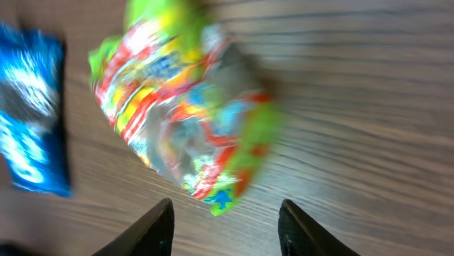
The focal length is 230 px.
> Sideways move to line up with the glossy blue Oreo snack packet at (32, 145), please. Tell me briefly.
7.5 inches to the left or so.
> Forward distance along the gripper's pointing direction, fingertips to the glossy blue Oreo snack packet? Tell me briefly.
4.9 inches or so.
